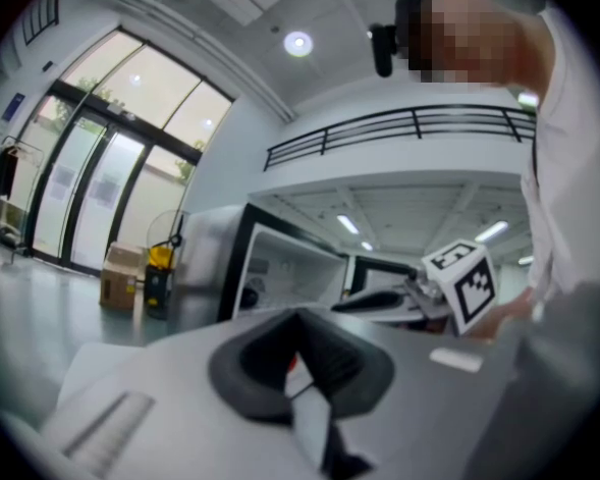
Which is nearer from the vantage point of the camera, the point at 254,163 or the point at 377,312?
the point at 377,312

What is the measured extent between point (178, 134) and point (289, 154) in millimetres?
2237

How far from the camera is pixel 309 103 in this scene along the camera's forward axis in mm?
3002

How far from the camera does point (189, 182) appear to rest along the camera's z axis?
230.8 cm

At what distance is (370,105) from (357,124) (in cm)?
64.7

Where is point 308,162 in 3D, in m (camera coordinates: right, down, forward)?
(0.142, -1.284, 2.364)

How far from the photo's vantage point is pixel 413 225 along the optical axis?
3246 mm

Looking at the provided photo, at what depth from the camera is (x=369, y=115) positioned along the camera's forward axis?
198.0 centimetres

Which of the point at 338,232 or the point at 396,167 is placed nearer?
the point at 396,167

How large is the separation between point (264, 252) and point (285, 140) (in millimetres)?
3682

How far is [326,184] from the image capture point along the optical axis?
2.17 meters

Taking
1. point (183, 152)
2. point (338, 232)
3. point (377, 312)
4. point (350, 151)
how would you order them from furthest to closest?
point (338, 232) > point (183, 152) > point (350, 151) > point (377, 312)

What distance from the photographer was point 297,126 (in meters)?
3.18

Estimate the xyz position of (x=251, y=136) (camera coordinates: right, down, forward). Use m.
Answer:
(-1.103, -2.362, 2.959)

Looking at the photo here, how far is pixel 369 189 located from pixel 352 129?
3.449 ft

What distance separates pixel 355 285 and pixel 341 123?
2.92 meters

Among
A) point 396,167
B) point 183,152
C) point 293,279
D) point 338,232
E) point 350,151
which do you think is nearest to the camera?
point 293,279

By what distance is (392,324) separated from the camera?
0.14m

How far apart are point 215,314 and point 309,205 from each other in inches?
143.37

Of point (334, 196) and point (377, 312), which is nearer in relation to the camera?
point (377, 312)

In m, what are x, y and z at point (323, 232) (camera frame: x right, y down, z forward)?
(0.792, -0.239, 5.141)

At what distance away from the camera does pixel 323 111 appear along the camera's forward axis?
283.5cm

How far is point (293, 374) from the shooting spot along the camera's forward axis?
40.8 cm
